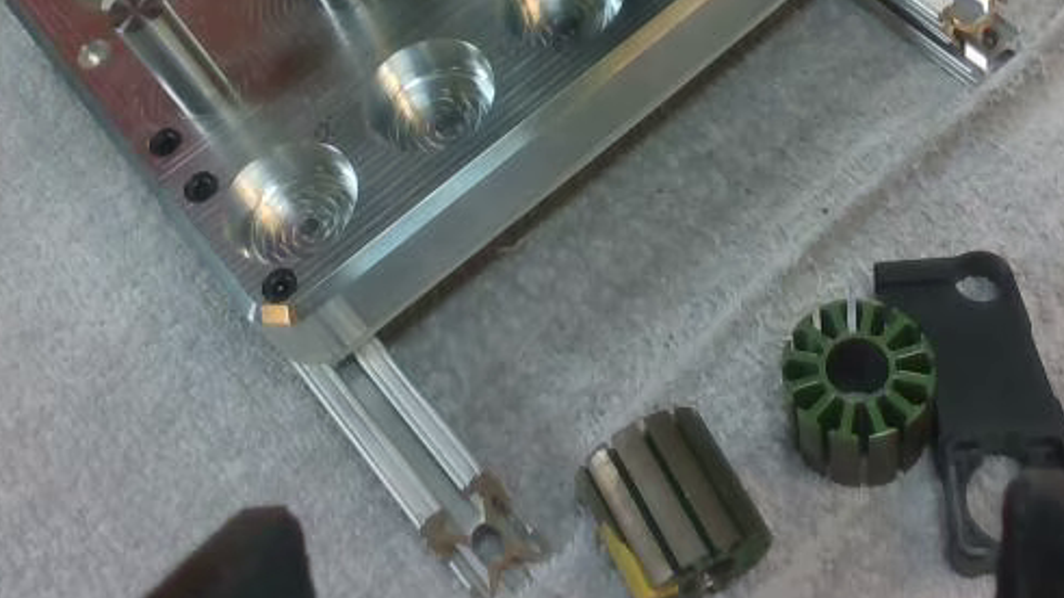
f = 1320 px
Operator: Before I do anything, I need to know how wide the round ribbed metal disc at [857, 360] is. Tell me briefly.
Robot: roughly 3.6 centimeters
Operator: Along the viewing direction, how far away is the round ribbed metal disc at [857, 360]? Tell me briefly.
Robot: It's about 34.7 centimeters away.
